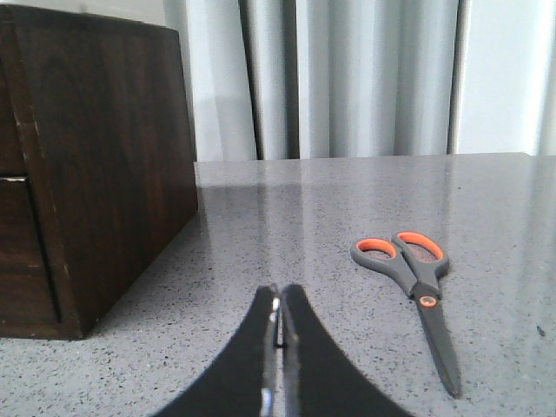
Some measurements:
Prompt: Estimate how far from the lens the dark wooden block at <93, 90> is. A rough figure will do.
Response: 29 cm.

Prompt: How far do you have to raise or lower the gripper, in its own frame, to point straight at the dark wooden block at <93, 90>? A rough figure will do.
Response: 4 cm up.

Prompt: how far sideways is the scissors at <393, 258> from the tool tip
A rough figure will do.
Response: 10 cm to the right.

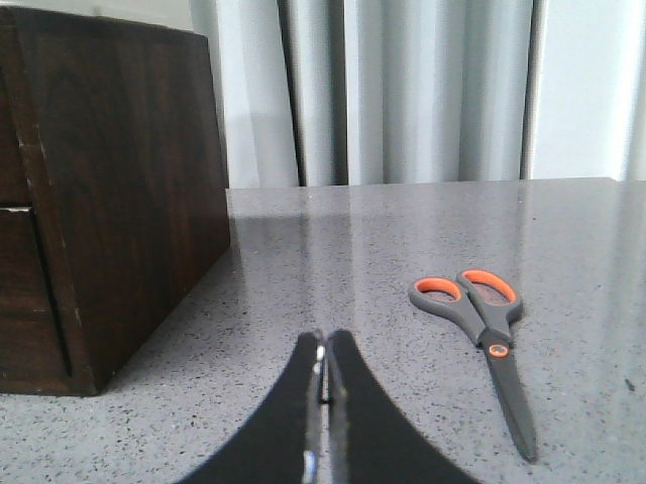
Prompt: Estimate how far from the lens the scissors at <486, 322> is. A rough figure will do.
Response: 33 cm.

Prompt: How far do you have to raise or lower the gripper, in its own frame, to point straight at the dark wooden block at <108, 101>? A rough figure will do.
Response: 4 cm up.

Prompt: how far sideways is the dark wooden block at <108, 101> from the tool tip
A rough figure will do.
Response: 13 cm to the left.

